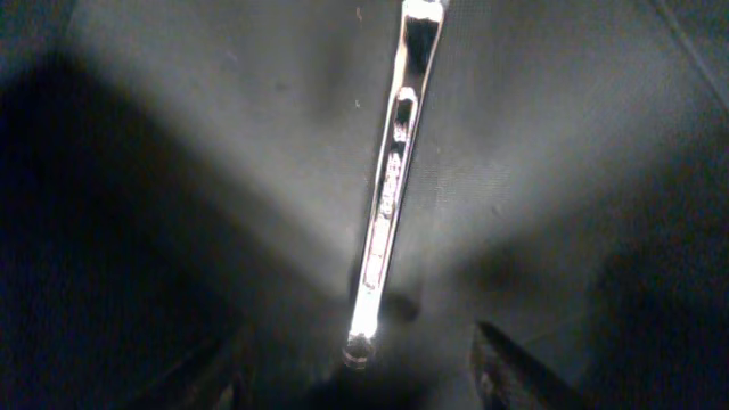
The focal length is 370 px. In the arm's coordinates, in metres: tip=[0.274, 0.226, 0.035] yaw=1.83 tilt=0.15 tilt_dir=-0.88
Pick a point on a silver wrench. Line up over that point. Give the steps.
Silver wrench: pixel (414, 24)
Spot straight below the gripper: (378, 242)
Gap right in the image: about 0.009 m
Gap up in the image: about 0.071 m
Image right, in the arm's axes = (cos(yaw), sin(yaw)) = (cos(1.83), sin(1.83)) = (-0.256, 0.967)
Image up, in the arm's axes = (-sin(yaw), cos(yaw)) = (-0.967, -0.256)
Move = gap right * image right + gap up * image up = 0.009 * (-0.256, 0.967) + 0.071 * (-0.967, -0.256) = (-0.071, -0.009) m
Target = tip + move = (0.274, 0.226) + (-0.071, -0.009) = (0.203, 0.217) m
Distance to move = sqrt((-0.071)^2 + (-0.009)^2) = 0.072 m
Lined up to begin with (within 0.02 m)? 0.072 >= 0.02, so no
